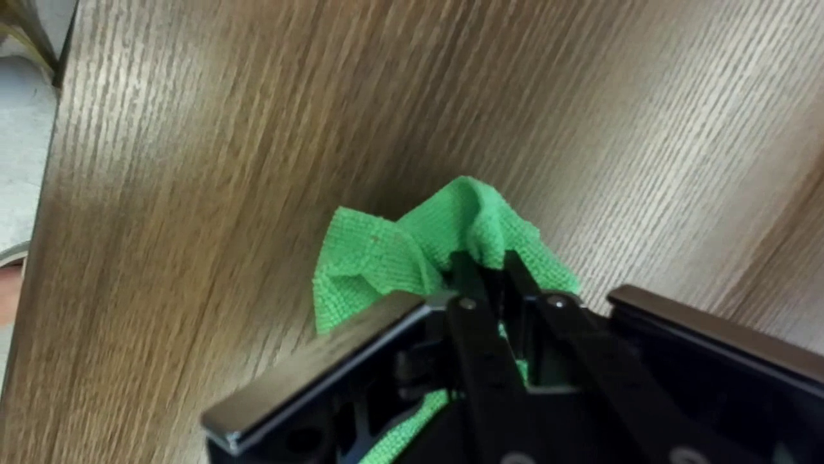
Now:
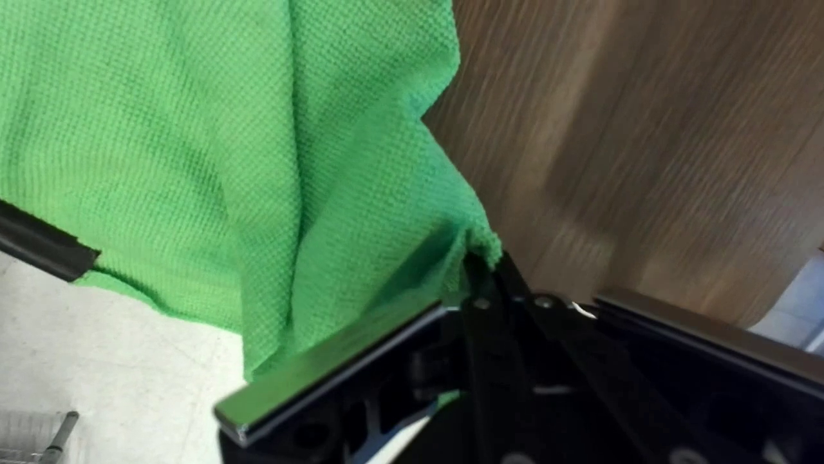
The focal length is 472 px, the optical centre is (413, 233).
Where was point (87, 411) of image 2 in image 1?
out of view
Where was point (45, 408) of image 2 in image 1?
out of view
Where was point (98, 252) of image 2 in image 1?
out of view
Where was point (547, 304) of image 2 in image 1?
on the gripper
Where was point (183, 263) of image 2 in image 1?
out of view
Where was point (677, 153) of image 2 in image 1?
out of view
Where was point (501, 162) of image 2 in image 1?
out of view
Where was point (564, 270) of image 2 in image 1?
out of view
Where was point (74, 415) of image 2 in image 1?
out of view
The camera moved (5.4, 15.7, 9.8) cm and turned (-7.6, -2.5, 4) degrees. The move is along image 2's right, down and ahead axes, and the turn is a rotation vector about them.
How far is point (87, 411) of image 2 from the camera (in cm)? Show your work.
Same point in image 1: out of view, so can't triangulate
Depth ≈ 107.9 cm
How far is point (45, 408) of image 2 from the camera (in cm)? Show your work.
Same point in image 1: out of view, so can't triangulate
Depth ≈ 105.5 cm
